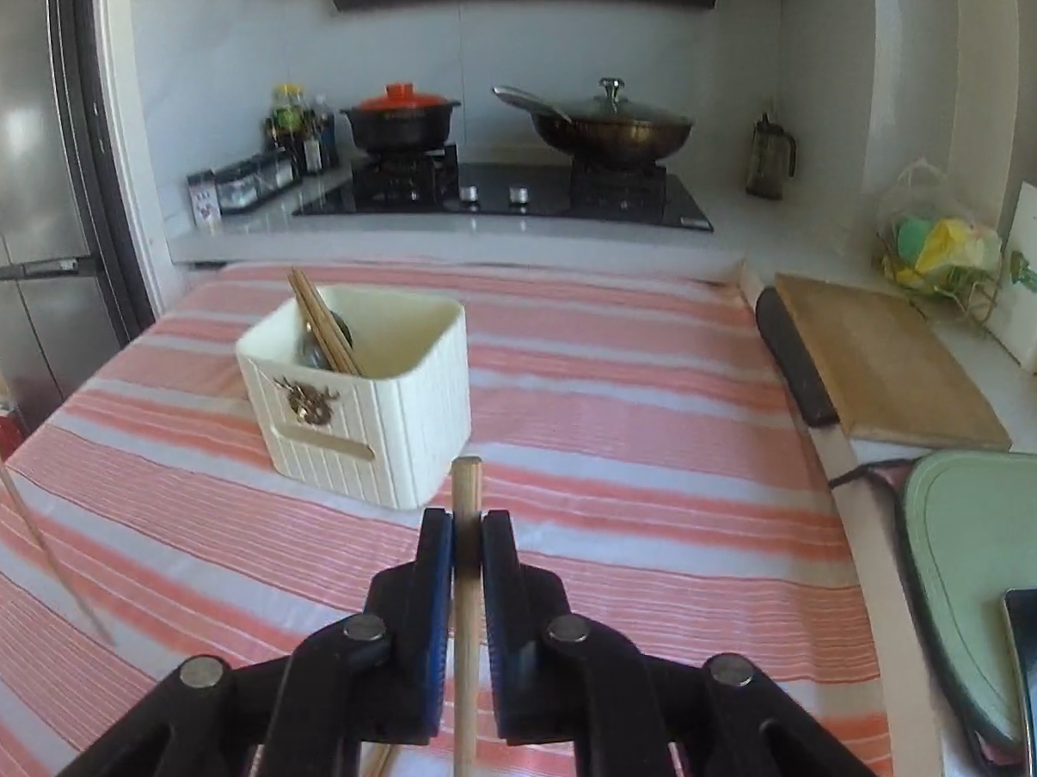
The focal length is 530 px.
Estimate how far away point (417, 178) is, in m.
0.994
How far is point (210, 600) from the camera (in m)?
0.331
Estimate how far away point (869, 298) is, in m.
0.525
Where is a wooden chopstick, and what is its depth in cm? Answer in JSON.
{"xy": [49, 554], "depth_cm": 34.9}
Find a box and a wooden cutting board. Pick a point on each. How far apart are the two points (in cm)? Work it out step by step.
Box: at (378, 438), depth ≈ 36.3 cm
Wooden cutting board: at (894, 383), depth ≈ 37.7 cm
Gap in the image plane ≈ 46.9 cm
Depth gap = 37.7 - 36.3 = 1.4 cm
Distance = √(gap in the image plane² + depth gap²) = √(46.9² + 1.4²) = 46.9 cm
